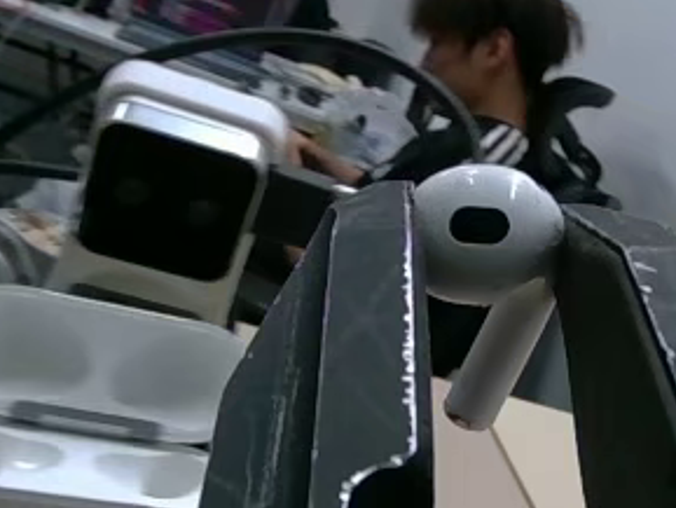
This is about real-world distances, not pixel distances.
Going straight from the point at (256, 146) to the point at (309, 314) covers 0.15 metres.
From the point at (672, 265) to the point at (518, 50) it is 1.29 metres.
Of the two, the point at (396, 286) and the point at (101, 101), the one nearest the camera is the point at (396, 286).
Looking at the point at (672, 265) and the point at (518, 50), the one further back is the point at (518, 50).
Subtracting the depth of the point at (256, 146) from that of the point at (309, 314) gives -0.15 metres.
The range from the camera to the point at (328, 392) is 0.06 metres.
